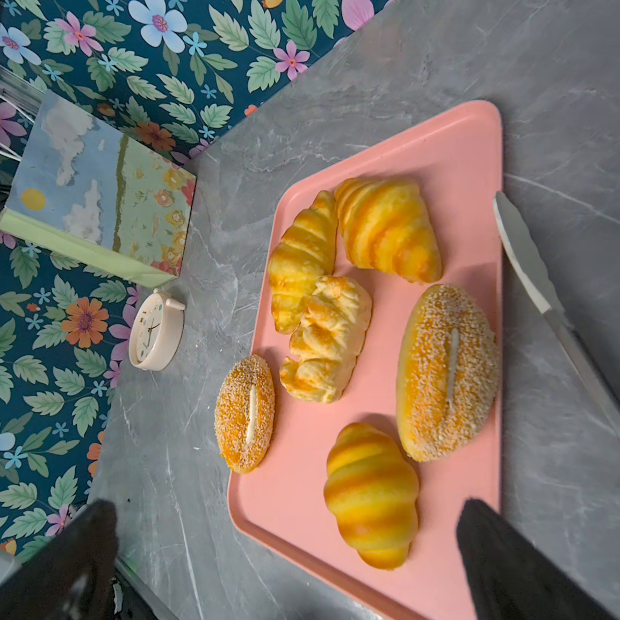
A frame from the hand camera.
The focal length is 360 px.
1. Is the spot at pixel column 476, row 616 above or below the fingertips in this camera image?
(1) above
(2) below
(2)
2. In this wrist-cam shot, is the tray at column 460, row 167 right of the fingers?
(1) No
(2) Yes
(2)
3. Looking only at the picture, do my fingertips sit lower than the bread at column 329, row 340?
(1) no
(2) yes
(2)
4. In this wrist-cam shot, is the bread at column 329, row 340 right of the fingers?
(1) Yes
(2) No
(1)
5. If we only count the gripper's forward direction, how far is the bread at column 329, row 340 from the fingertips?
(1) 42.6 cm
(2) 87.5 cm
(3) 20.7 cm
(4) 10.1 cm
(3)
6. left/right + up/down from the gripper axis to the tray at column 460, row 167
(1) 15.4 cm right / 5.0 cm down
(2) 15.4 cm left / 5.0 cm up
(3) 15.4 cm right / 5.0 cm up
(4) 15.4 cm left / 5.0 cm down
(3)
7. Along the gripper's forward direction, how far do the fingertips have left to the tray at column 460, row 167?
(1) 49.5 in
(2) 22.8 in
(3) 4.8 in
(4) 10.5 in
(4)
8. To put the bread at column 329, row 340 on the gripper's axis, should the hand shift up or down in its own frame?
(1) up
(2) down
(2)
